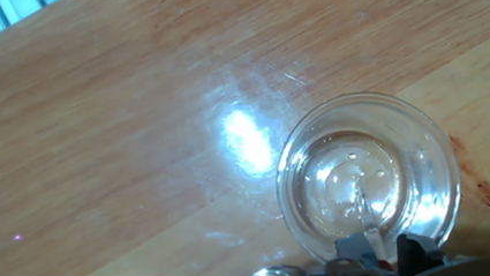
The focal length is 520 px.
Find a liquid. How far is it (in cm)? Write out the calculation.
Position in the image: (351, 165)
Edge pixels: (296, 196), (404, 168)
Size in the image = √((404 − 296)² + (196 − 168)²) = 112 px
Real size ≈ 7.0 cm
Distance = focal length × real size / size in the image = 520 × 7.0 / 112 = 32.5 cm
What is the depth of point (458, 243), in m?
0.323
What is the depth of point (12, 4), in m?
0.343
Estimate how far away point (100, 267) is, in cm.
32.2
